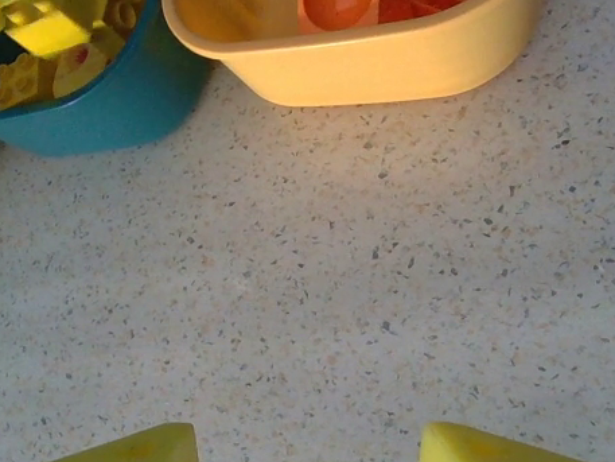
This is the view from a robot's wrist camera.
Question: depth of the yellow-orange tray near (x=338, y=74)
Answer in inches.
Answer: about 8.6 in

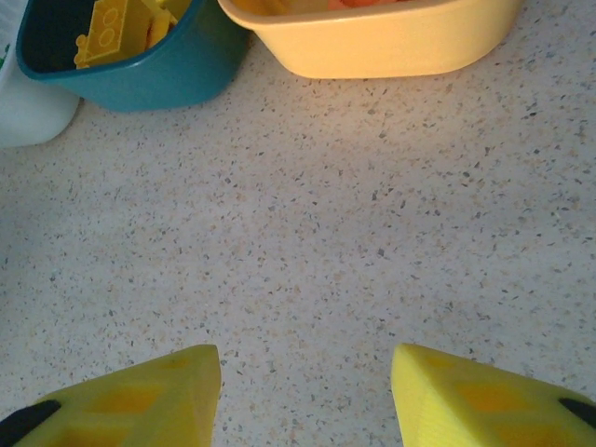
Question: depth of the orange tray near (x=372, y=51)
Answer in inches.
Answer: about 7.2 in

